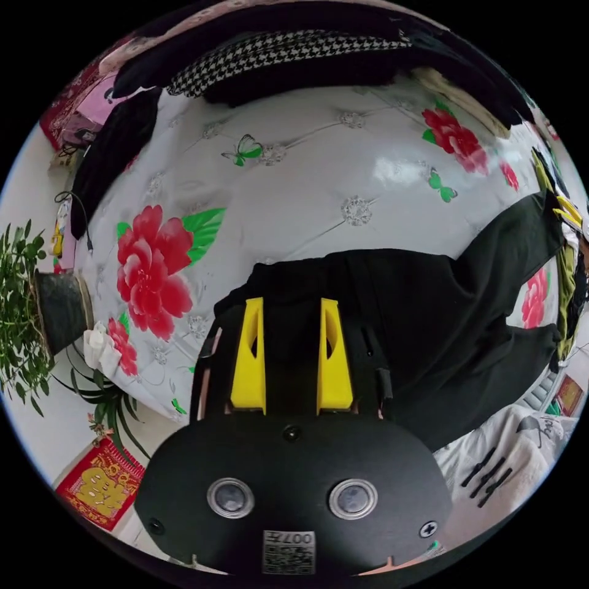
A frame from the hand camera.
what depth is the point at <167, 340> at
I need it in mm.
215 mm or so.
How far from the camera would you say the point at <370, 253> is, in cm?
Maybe 16.8 cm.
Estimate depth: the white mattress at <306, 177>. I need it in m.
That's 0.161 m.
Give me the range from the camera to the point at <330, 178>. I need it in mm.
159 mm from the camera.
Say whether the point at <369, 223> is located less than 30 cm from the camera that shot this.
Yes
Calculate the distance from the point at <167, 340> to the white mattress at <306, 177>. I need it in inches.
It's about 11.5 in.
